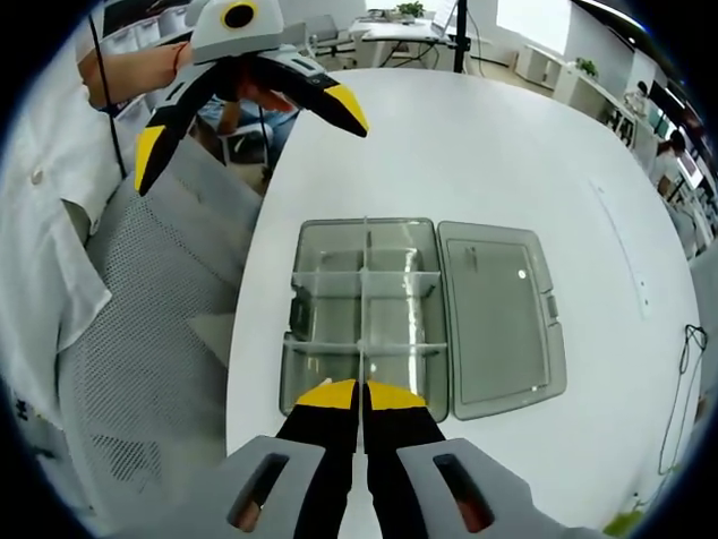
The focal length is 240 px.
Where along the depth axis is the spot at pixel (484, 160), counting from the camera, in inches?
Its depth is about 11.5 inches.

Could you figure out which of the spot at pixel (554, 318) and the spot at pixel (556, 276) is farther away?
The spot at pixel (556, 276) is further away.

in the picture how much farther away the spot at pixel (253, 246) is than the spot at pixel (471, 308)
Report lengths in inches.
That's about 3.1 inches.

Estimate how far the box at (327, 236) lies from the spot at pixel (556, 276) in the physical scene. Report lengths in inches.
Around 10.1 inches, point to point.

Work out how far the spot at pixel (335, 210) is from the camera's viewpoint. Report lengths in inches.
The spot at pixel (335, 210) sits about 10.6 inches away.

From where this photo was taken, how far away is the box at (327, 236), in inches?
I'd estimate 8.5 inches.

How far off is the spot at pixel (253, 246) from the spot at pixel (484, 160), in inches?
Straight line: 13.2 inches.

